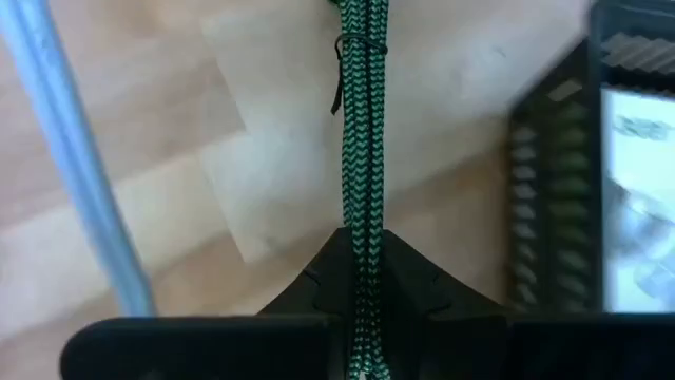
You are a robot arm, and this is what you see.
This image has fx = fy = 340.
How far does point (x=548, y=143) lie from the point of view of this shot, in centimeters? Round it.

11 cm from the camera.

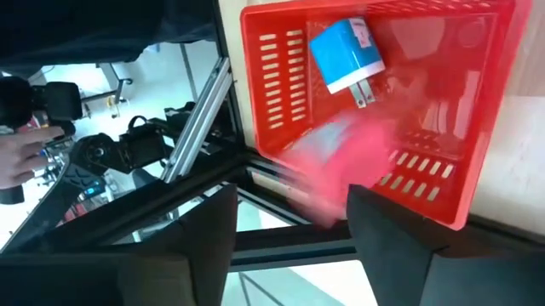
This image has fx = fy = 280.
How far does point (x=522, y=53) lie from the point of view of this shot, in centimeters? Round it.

14 cm from the camera.

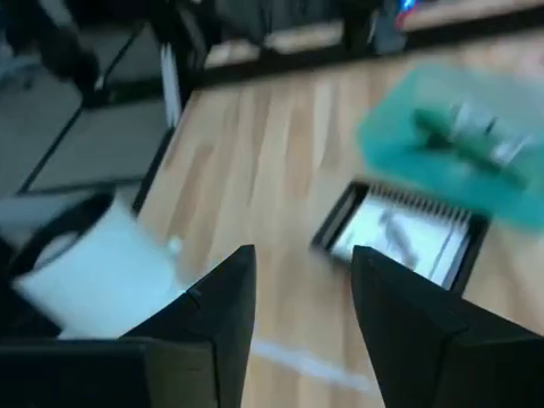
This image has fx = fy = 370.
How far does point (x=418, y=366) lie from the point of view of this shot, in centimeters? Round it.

7 cm from the camera.

